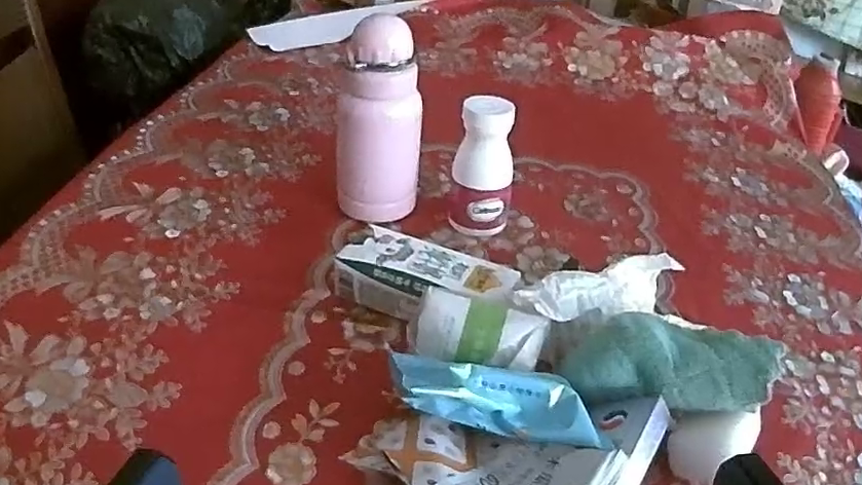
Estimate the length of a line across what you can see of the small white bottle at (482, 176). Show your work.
True size ≈ 11.4 cm
Edges: (477, 237), (489, 95)
Size in pixels = √((489 − 477)² + (237 − 95)²) = 143 px
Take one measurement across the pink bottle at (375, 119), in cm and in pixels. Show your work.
True size ≈ 6.5 cm
Edges: (337, 119), (421, 119)
Size in pixels = 421 − 337 = 84 px
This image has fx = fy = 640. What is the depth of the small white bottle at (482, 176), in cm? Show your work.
Distance = focal length × true size / size in pixels = 640 × 11.4 / 143 = 51.0 cm
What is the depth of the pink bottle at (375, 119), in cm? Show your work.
Distance = focal length × true size / size in pixels = 640 × 6.5 / 84 = 49.5 cm
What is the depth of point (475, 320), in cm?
37.3
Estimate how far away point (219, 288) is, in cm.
44.6
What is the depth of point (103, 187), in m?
0.544
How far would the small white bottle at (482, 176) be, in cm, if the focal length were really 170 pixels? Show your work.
Distance = focal length × true size / size in pixels = 170 × 11.4 / 143 = 13.6 cm
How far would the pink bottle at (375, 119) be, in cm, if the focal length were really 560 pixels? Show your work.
Distance = focal length × true size / size in pixels = 560 × 6.5 / 84 = 43.3 cm
